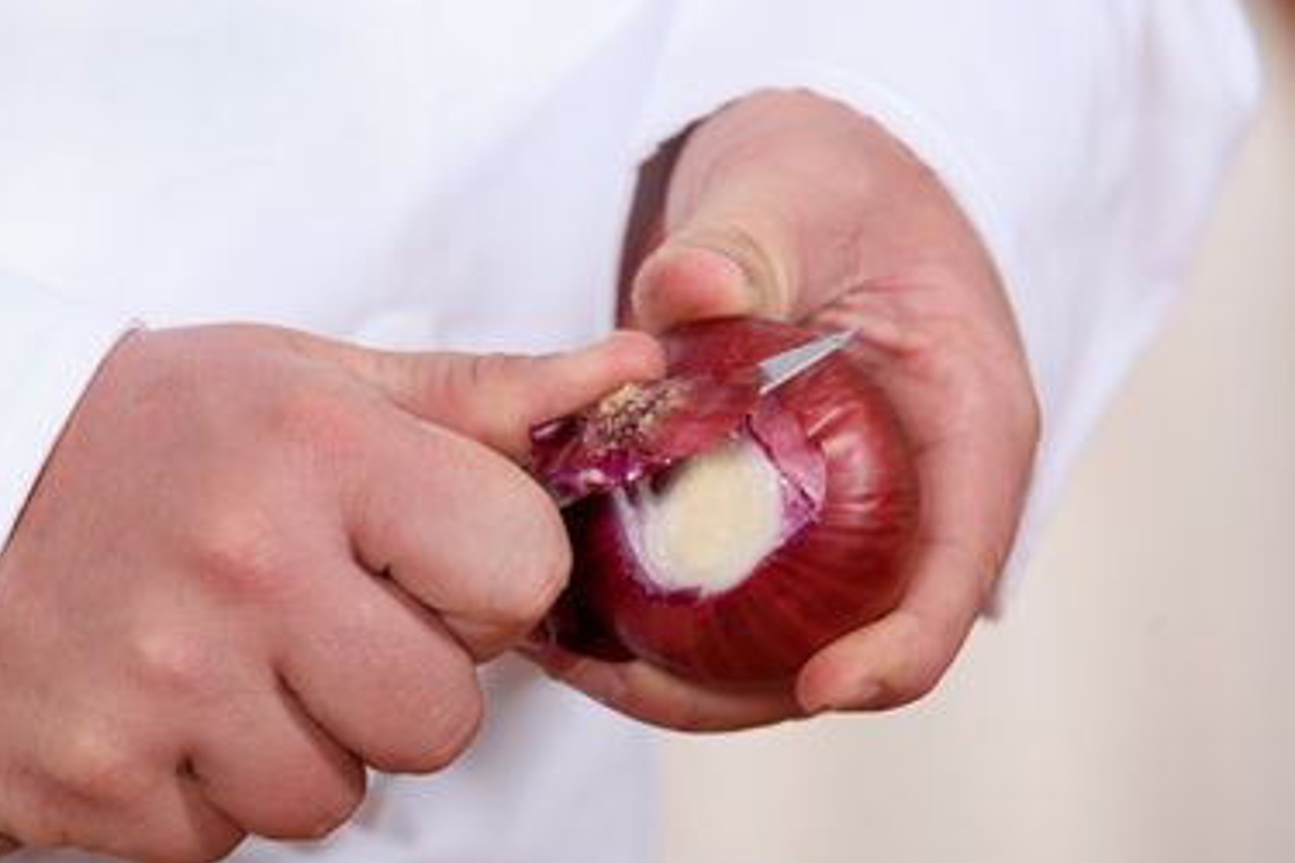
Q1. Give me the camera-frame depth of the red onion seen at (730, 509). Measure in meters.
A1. 0.76 m

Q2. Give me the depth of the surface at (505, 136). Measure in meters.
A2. 0.92 m

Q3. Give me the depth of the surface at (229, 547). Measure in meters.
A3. 0.71 m

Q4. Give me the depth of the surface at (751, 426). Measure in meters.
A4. 0.76 m

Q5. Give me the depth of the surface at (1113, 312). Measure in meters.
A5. 1.04 m

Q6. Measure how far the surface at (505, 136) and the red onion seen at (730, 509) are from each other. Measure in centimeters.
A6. 19 cm

